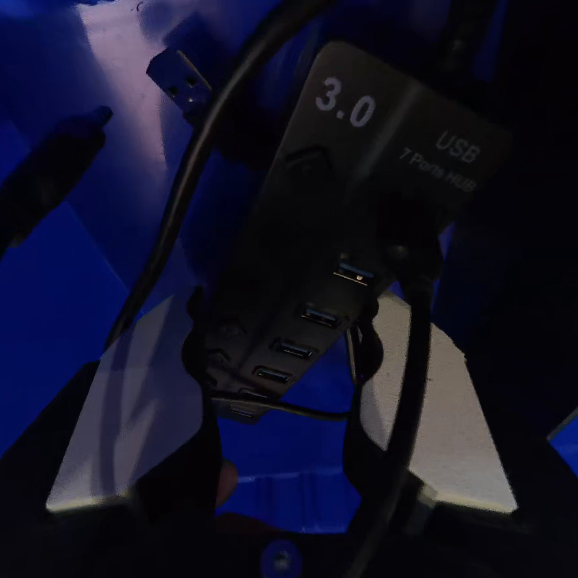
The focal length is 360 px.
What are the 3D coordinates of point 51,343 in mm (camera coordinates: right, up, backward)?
(-73, -17, -107)

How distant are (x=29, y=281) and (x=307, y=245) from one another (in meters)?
0.080

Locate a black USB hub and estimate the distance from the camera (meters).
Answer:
(355, 212), 0.090 meters

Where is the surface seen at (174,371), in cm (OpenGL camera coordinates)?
(-2.8, -2.0, -8.4)

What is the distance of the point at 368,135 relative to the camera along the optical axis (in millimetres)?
78

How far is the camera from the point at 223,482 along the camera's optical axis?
118 millimetres

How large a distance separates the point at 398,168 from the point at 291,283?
0.143ft

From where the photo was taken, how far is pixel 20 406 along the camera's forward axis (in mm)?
93

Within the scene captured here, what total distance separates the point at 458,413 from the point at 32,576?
7.9 centimetres

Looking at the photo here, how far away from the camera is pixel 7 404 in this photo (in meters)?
0.090

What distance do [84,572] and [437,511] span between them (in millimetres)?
55

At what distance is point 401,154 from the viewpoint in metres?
0.080

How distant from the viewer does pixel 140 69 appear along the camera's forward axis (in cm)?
9.5

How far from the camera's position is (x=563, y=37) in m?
0.074

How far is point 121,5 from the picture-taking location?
87 mm
